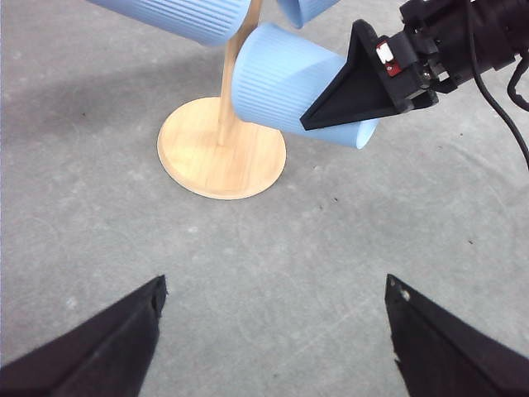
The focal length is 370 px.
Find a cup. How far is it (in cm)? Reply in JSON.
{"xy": [282, 74], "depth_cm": 28.9}
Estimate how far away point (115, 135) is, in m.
0.441
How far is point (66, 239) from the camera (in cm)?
36.2
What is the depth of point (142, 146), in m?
0.440
